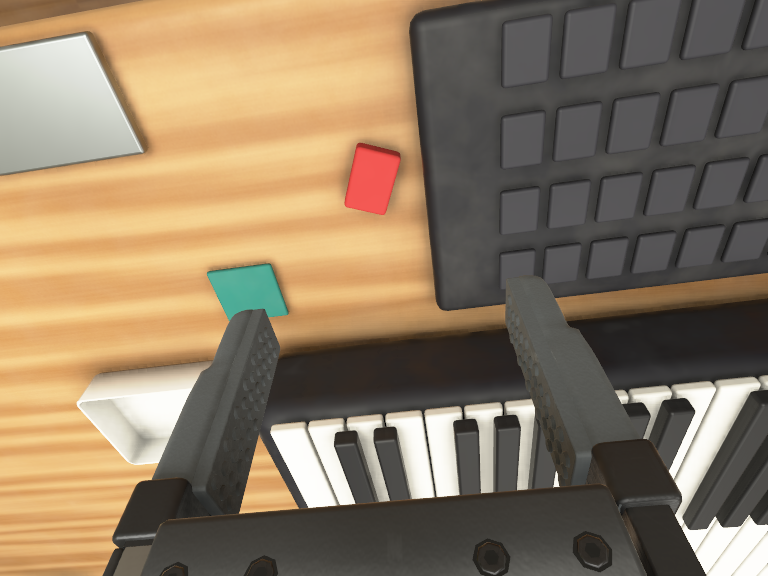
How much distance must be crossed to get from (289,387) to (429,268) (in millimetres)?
168

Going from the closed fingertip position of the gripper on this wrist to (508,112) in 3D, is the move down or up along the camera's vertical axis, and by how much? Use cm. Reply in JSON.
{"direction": "up", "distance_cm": 12.6}

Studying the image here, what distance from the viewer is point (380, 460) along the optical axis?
0.372m

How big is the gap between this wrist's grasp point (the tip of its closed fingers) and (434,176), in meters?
0.216

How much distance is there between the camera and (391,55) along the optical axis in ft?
0.964

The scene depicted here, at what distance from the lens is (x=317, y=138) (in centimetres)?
32.7

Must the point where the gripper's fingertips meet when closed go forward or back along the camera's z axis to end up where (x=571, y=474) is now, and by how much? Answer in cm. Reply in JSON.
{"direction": "back", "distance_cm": 4.7}

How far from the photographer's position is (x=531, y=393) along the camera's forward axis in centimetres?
10.5

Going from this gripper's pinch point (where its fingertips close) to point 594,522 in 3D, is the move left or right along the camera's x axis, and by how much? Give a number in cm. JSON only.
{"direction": "right", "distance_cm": 2.8}

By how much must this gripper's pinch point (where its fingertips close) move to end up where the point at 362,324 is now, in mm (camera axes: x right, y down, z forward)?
(-22, 29, 309)

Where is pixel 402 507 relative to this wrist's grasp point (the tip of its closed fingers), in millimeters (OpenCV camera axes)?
(2, 25, -65)

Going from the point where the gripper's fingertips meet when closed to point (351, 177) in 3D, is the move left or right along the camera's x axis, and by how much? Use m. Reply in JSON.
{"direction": "left", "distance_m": 0.025}

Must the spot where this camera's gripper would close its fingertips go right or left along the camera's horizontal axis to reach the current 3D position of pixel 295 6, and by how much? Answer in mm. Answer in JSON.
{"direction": "left", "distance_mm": 57}

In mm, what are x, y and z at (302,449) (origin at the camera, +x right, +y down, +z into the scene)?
(-72, 142, 387)

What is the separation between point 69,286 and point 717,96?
1.763ft

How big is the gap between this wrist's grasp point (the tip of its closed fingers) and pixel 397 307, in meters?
0.297

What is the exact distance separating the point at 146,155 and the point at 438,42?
9.00 inches

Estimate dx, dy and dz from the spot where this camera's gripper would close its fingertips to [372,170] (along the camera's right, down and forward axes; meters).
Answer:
(-0.009, -0.095, 0.197)

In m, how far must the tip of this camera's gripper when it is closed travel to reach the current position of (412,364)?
0.282

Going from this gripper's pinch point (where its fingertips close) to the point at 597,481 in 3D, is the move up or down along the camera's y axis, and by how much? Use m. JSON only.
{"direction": "down", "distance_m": 0.026}
